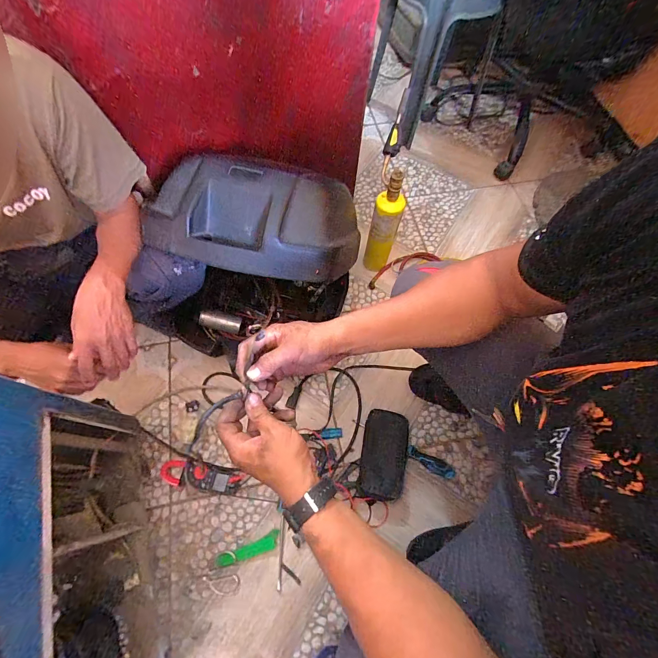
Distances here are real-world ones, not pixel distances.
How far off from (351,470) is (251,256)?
0.53 m

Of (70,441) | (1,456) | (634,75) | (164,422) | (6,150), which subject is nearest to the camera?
(1,456)

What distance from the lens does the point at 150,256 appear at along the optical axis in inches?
22.44

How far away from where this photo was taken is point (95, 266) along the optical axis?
49.2cm

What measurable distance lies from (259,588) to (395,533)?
30.7 centimetres

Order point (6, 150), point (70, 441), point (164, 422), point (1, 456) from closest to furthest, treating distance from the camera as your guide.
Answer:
point (1, 456) < point (6, 150) < point (70, 441) < point (164, 422)

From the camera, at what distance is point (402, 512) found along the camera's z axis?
2.391 ft

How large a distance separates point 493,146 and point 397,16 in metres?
0.59

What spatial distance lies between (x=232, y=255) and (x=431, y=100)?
1165mm

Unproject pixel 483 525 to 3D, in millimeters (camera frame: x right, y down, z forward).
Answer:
(216, 275, 449)

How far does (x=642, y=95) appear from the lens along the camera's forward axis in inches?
40.53

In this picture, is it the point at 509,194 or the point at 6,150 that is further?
the point at 509,194

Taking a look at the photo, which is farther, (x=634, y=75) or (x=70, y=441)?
(x=634, y=75)

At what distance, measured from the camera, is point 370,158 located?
119.8 centimetres

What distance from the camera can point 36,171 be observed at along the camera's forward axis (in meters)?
0.48

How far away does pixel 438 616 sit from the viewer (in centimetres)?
30.4

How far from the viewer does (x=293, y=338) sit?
39.3 centimetres

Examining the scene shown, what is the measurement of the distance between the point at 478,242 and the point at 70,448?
116.8 cm

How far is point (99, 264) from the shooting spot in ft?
1.63

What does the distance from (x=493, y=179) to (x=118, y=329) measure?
1251mm

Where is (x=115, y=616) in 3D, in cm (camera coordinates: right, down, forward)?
(-37.2, 50.0, 55.8)

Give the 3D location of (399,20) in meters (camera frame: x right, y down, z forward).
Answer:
(0.263, -1.155, 1.198)

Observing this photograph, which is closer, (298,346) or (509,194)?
(298,346)
